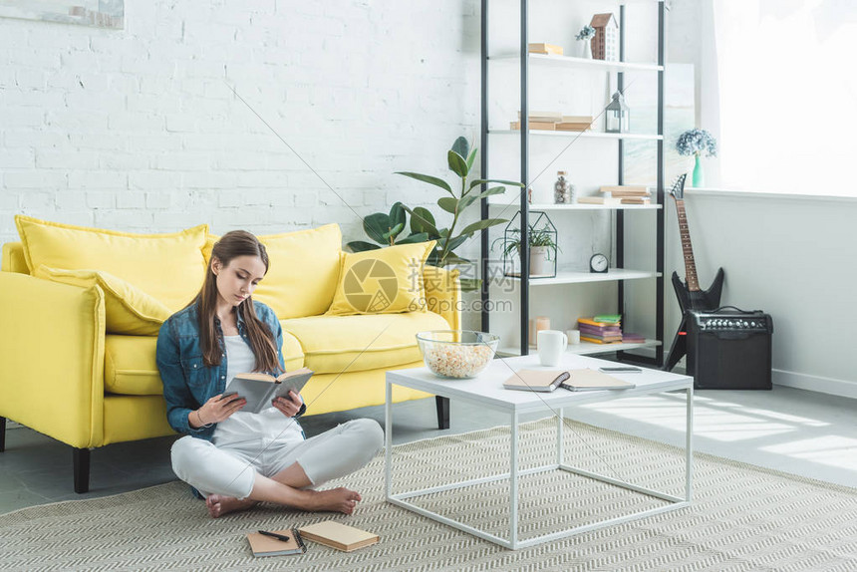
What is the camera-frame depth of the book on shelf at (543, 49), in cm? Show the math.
Opposite edges: (528, 47), (563, 50)
Physical size across the view ≈ 16.5 cm
Size in the image = √((563 − 528)² + (50 − 47)²) = 35 px
Focal length ≈ 940 px
Distance = focal length × physical size ÷ size in the image = 940 × 16.5 ÷ 35 = 443.1 cm
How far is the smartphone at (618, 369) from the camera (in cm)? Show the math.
Opposite edges: (599, 369), (642, 369)
Physical size across the view ≈ 12.3 cm
Size in the image = 642 − 599 = 43 px
Distance = focal length × physical size ÷ size in the image = 940 × 12.3 ÷ 43 = 268.9 cm
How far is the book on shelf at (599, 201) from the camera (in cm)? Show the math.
Opposite edges: (576, 199), (620, 202)
Physical size across the view ≈ 22.2 cm
Size in the image = √((620 − 576)² + (202 − 199)²) = 44 px
Distance = focal length × physical size ÷ size in the image = 940 × 22.2 ÷ 44 = 474.3 cm
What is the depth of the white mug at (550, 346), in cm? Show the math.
Opposite edges: (551, 329), (551, 366)
Physical size across the view ≈ 10.8 cm
Size in the image = 366 − 329 = 37 px
Distance = focal length × physical size ÷ size in the image = 940 × 10.8 ÷ 37 = 274.4 cm
